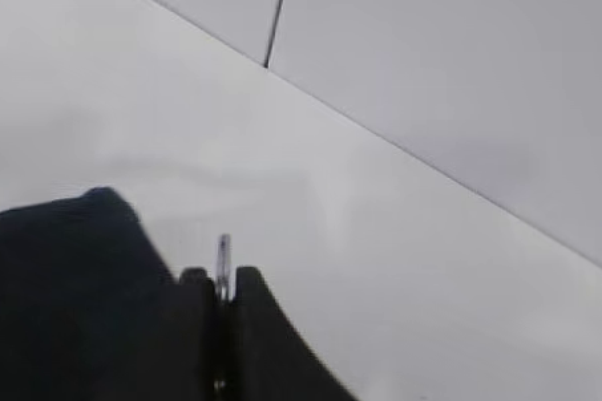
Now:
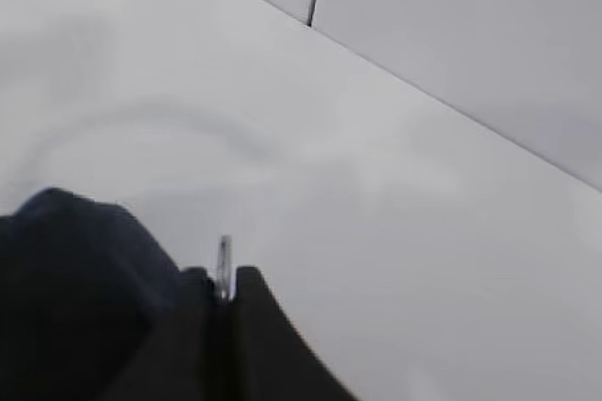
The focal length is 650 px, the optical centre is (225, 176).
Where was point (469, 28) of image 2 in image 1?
[406, 75]
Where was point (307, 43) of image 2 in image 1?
[265, 84]
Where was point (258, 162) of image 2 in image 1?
[223, 191]
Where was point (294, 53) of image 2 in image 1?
[253, 92]
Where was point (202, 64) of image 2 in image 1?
[170, 101]
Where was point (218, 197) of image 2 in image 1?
[187, 223]
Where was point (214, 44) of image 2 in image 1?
[181, 83]
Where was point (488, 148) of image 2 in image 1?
[423, 178]
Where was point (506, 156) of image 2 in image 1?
[439, 185]
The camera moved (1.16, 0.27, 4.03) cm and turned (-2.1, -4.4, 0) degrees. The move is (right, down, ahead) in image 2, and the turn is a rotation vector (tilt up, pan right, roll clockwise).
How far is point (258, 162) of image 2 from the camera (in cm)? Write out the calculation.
Match in image 1: (223, 191)
Lens distortion: small
With the camera's turn undone = (223, 191) rotated by (2.1, 4.4, 0) degrees = (273, 167)
Shift in x = 273 - 258 = 15 px
Pixels from centre = 273 - 225 = 48 px
Depth = (focal length * move right - pixels from centre * move ahead) / shift = (650 * 1.16 - 48 * 4.03) / 15 = (754 - 193.44) / 15 = 560.56 / 15 = 37.4 cm
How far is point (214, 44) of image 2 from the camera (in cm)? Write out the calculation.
Match in image 1: (181, 83)
Lens distortion: small
With the camera's turn undone = (181, 83) rotated by (2.1, 4.4, 0) degrees = (231, 59)
Shift in x = 231 - 214 = 17 px
Pixels from centre = 231 - 225 = 6 px
Depth = (focal length * move right - pixels from centre * move ahead) / shift = (650 * 1.16 - 6 * 4.03) / 17 = (754 - 24.18) / 17 = 729.82 / 17 = 42.9 cm
